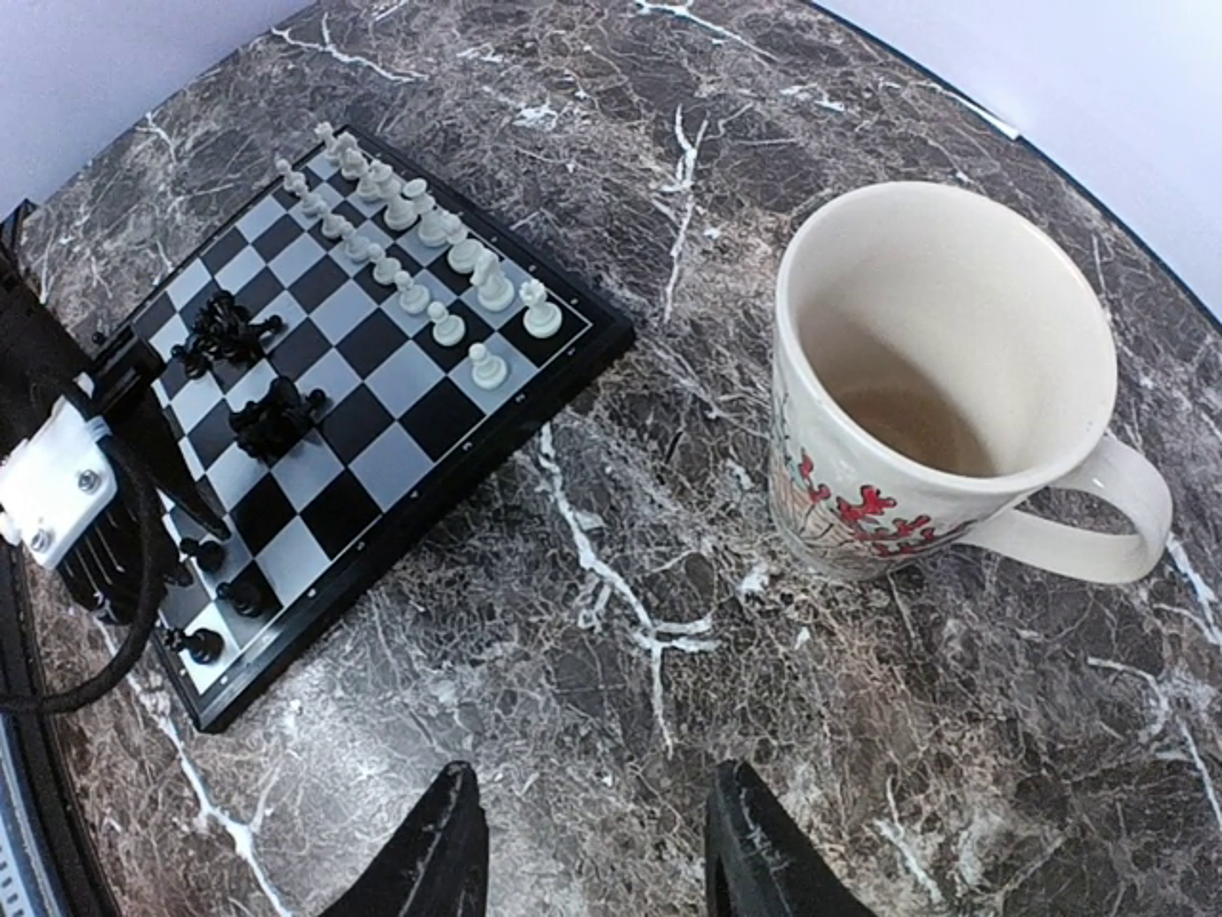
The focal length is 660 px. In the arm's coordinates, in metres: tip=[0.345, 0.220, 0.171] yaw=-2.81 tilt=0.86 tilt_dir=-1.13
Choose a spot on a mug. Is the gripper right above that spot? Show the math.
Mug: at (944, 358)
Going straight down, the gripper lands at: (648, 753)
Error right in the picture ≈ 0.114 m
Error up in the picture ≈ 0.126 m
Picture right, in the arm's axes = (cos(yaw), sin(yaw)) = (cos(-2.81), sin(-2.81)) = (-0.946, -0.326)
Picture up, in the arm's axes = (-sin(yaw), cos(yaw)) = (0.326, -0.946)
Move = error right * picture right + error up * picture up = 0.114 * (-0.946, -0.326) + 0.126 * (0.326, -0.946) = (-0.067, -0.156) m
New position = tip + move = (0.345, 0.220) + (-0.067, -0.156) = (0.278, 0.064) m
Length of the move = sqrt((-0.067)^2 + (-0.156)^2) = 0.170 m
Lined up (within 0.02 m)? 0.170 >= 0.02, so no
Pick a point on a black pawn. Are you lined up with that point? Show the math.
Black pawn: at (205, 644)
Going straight down, the gripper lands at: (648, 753)
Error right in the picture ≈ -0.200 m
Error up in the picture ≈ 0.035 m
Picture right, in the arm's axes = (cos(yaw), sin(yaw)) = (cos(-2.81), sin(-2.81)) = (-0.946, -0.326)
Picture up, in the arm's axes = (-sin(yaw), cos(yaw)) = (0.326, -0.946)
Move = error right * picture right + error up * picture up = -0.200 * (-0.946, -0.326) + 0.035 * (0.326, -0.946) = (0.201, 0.032) m
New position = tip + move = (0.345, 0.220) + (0.201, 0.032) = (0.546, 0.252) m
Length of the move = sqrt(0.201^2 + 0.032^2) = 0.204 m
Lined up (within 0.02 m)? 0.204 >= 0.02, so no
